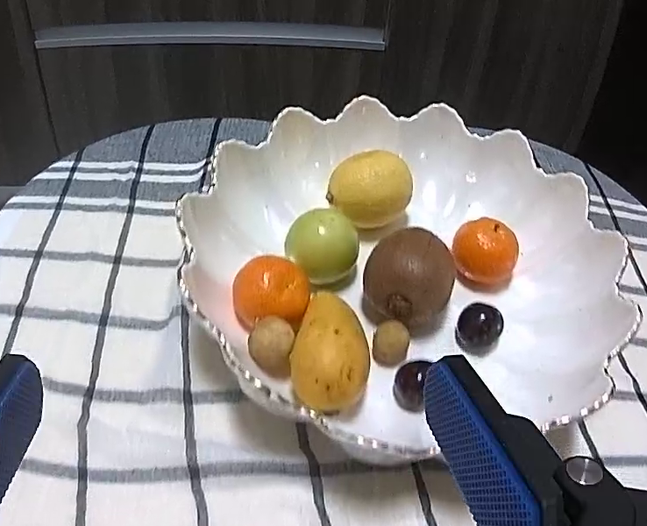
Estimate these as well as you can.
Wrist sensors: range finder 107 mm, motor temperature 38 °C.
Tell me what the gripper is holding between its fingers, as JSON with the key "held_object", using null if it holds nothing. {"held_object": null}
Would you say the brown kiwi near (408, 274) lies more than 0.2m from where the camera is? yes
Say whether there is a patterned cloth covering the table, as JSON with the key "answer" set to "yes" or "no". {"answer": "yes"}
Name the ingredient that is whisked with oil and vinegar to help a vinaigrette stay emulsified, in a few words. Mustard, commonly Dijon
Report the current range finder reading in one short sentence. The range finder reads 107 mm.
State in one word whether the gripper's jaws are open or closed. Open
